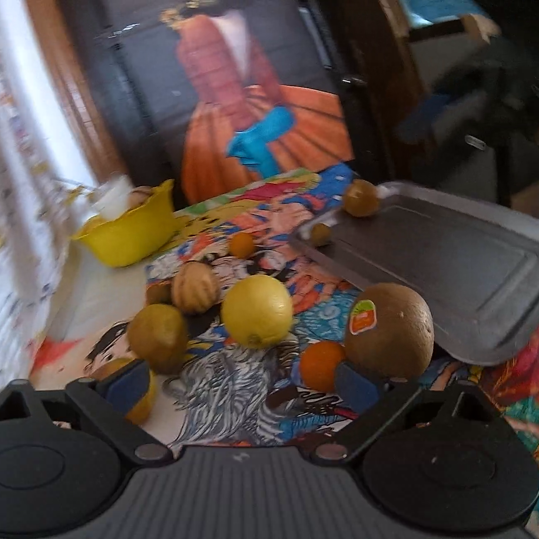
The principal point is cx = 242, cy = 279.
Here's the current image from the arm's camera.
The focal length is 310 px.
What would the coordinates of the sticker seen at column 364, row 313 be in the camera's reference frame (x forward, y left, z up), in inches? (6.4, -2.7, -0.6)
